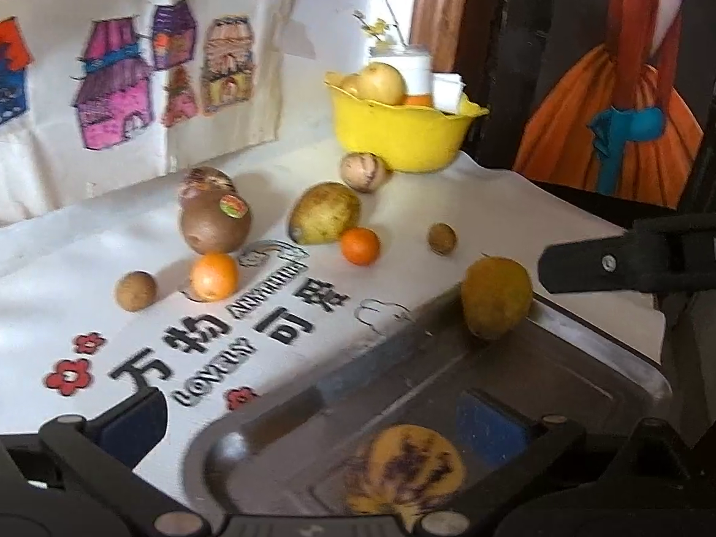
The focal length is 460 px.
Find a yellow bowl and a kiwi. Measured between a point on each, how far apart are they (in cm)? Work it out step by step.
Yellow bowl: pixel (411, 137), depth ~ 51.0 cm
Kiwi: pixel (214, 220), depth ~ 34.1 cm
Difference across the image ~ 22.9 cm
Depth difference = 51.0 - 34.1 = 16.9 cm
Straight-line distance = sqrt(difference across the image**2 + depth difference**2) = sqrt(22.9**2 + 16.9**2) = 28.5 cm
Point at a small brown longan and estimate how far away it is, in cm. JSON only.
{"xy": [135, 289], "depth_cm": 29.1}
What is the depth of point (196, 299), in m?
0.32
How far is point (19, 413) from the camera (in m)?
0.21
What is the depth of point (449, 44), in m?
0.59
